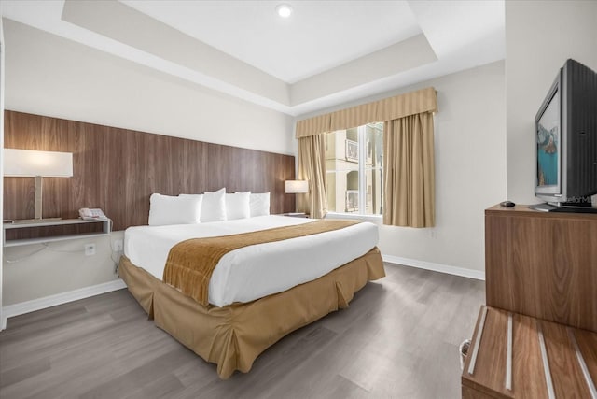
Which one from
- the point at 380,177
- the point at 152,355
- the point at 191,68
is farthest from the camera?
the point at 380,177

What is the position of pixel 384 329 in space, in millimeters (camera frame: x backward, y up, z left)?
(-1979, -1011, -673)

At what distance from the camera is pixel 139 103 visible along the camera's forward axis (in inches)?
119

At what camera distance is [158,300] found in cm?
201

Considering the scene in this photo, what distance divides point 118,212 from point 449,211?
4.01 m

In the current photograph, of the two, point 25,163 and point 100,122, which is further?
point 100,122

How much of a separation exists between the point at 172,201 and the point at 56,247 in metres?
1.11

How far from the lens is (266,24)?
9.45ft

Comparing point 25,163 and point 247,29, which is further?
point 247,29

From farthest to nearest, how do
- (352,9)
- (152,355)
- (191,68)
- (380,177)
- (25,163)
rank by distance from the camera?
(380,177) > (191,68) > (352,9) > (25,163) > (152,355)

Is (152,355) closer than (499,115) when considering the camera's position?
Yes

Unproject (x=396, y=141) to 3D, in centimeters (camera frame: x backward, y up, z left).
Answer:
(-364, 83, -141)

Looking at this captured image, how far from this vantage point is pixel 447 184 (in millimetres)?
3346

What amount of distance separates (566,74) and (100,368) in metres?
2.74

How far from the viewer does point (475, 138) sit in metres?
3.12

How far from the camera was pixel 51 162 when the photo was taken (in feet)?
7.38

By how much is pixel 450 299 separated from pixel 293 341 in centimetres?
167

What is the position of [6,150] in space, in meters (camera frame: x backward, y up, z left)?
(-2.05, 0.39, 2.36)

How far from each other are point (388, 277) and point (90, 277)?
3.34 meters

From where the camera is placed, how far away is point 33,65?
237 cm

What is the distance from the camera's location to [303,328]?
2.00 meters

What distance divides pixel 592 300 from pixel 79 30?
3.94 m

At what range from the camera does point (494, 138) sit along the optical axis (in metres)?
2.99
